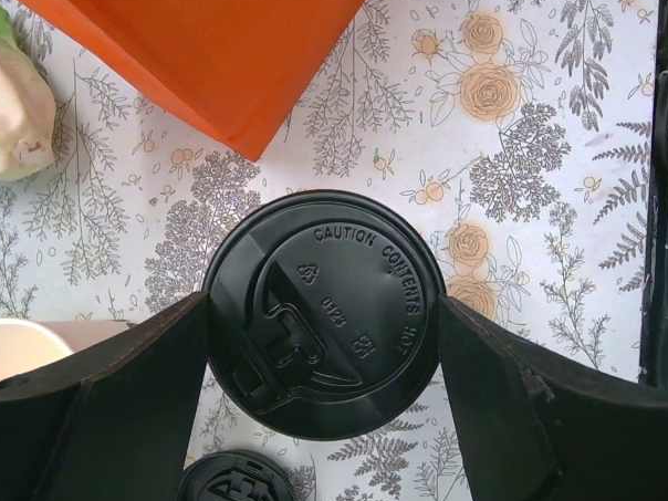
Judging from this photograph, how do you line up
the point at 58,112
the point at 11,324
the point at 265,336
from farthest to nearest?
1. the point at 58,112
2. the point at 11,324
3. the point at 265,336

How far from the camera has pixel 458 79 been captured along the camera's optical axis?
0.300 metres

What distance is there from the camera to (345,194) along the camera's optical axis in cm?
14.7

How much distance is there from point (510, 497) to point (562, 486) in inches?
0.82

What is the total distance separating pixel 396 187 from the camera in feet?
0.984

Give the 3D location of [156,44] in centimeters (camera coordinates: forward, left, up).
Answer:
(14.9, 6.2, 7.2)

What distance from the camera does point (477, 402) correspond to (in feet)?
0.344

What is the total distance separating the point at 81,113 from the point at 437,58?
10.40 inches

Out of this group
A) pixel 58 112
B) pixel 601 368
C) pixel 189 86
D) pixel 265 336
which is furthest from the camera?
pixel 58 112

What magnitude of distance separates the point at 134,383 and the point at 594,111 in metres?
0.321

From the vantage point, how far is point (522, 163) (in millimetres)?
294

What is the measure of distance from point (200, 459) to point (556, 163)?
1.023 ft

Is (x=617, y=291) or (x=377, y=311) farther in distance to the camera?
(x=617, y=291)

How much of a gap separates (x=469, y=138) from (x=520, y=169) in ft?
0.131

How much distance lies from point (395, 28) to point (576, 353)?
25.4 cm

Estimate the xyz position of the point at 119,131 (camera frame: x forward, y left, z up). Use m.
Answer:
(0.318, 0.159, 0.089)

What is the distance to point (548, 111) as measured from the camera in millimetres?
294

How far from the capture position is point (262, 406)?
0.141 meters

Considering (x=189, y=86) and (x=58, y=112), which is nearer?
(x=189, y=86)

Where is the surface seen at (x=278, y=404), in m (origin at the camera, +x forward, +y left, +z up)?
(0.141, 0.018, -0.050)

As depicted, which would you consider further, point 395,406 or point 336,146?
point 336,146

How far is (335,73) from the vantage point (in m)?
0.307

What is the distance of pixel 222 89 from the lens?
20.4cm
